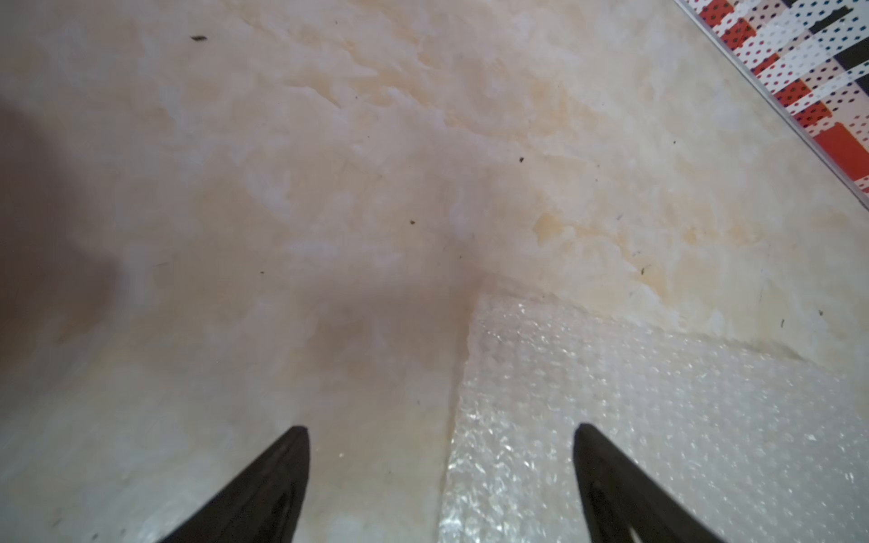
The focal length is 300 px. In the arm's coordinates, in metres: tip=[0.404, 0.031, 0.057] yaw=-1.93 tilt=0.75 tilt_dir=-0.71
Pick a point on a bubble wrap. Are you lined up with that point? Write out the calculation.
Bubble wrap: pixel (737, 425)
Where the gripper would land, going straight down: (406, 411)
Gap right in the picture ≈ 0.209 m
Gap up in the picture ≈ -0.020 m
Picture right, in the arm's axes = (cos(yaw), sin(yaw)) = (cos(-1.93), sin(-1.93)) = (-0.352, -0.936)
Picture up, in the arm's axes = (-sin(yaw), cos(yaw)) = (0.936, -0.352)
Move = gap right · picture right + gap up · picture up = 0.209 · (-0.352, -0.936) + (-0.020) · (0.936, -0.352) = (-0.092, -0.189) m
Goal = tip + move = (0.404, 0.031) + (-0.092, -0.189) = (0.312, -0.158) m
Distance to move = √((-0.092)² + (-0.189)²) = 0.210 m
Lined up (within 0.02 m)? 0.210 ≥ 0.02, so no
